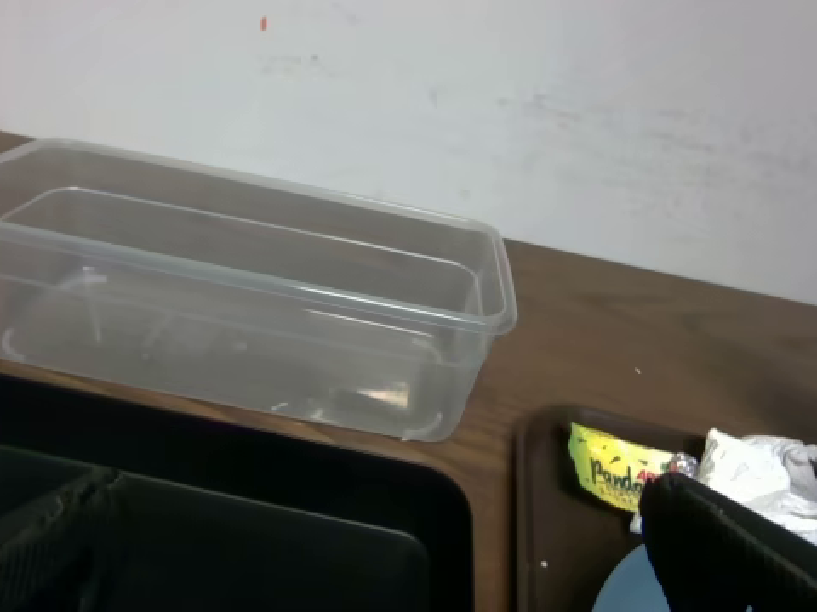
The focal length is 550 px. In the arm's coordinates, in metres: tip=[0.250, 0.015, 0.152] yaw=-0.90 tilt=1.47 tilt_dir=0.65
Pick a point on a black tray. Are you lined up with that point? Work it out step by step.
Black tray: pixel (286, 524)
Going straight down, the gripper lands: below the image
Error right in the image: about -0.020 m
Error up in the image: about 0.109 m
Image right, in the arm's axes = (cos(yaw), sin(yaw)) = (cos(-0.90), sin(-0.90)) = (0.622, -0.783)
Image up, in the arm's axes = (-sin(yaw), cos(yaw)) = (0.783, 0.622)
Move = error right * image right + error up * image up = -0.020 * (0.622, -0.783) + 0.109 * (0.783, 0.622) = (0.073, 0.083) m
Target = tip + move = (0.250, 0.015) + (0.073, 0.083) = (0.323, 0.098) m
Distance to move = sqrt(0.073^2 + 0.083^2) = 0.111 m
Lined up (within 0.02 m)? 0.111 >= 0.02, so no
